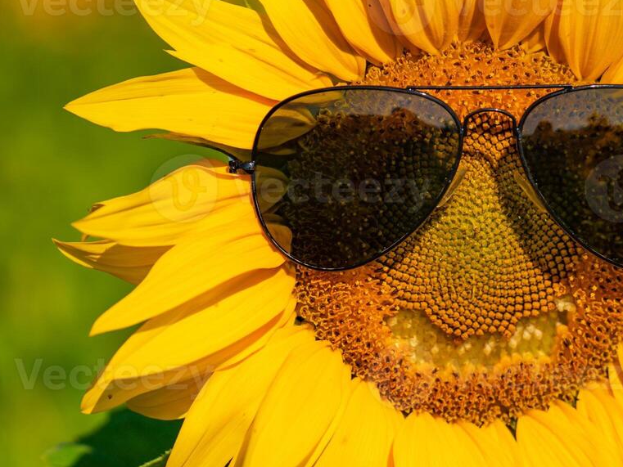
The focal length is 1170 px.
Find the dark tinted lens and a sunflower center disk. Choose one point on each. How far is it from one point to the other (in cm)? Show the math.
Dark tinted lens: pixel (352, 172), depth: about 32.2 cm
Sunflower center disk: pixel (477, 271), depth: about 33.6 cm
Gap in the image plane: about 4.4 cm
Depth gap = 33.6 - 32.2 = 1.4 cm
Distance = sqrt(gap in the image plane^2 + depth gap^2) = sqrt(4.4^2 + 1.4^2) = 4.6 cm
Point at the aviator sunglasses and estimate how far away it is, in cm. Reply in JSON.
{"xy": [417, 152], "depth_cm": 32.2}
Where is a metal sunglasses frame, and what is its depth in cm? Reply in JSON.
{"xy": [462, 131], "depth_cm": 32.4}
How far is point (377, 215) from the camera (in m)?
0.325
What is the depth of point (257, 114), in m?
0.324
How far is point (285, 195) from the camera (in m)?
0.319
